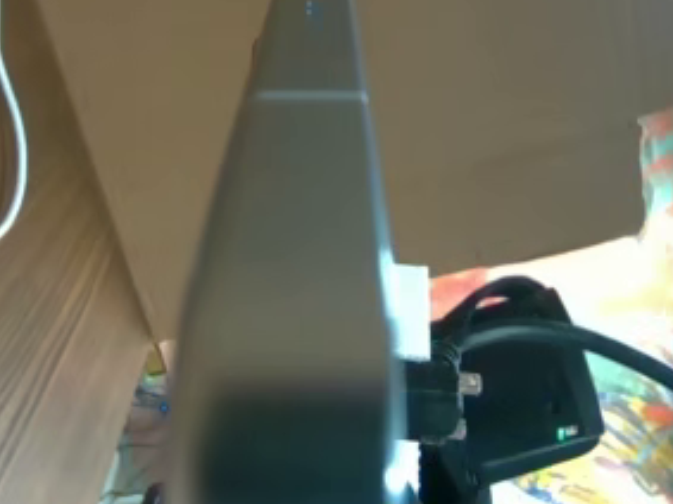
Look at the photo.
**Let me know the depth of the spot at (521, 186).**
Roughly 0.952 m

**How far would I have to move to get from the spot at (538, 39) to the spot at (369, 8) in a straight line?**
Roughly 0.197 m

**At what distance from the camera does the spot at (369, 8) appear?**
Roughly 0.840 m

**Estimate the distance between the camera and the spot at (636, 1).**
Roughly 0.859 m

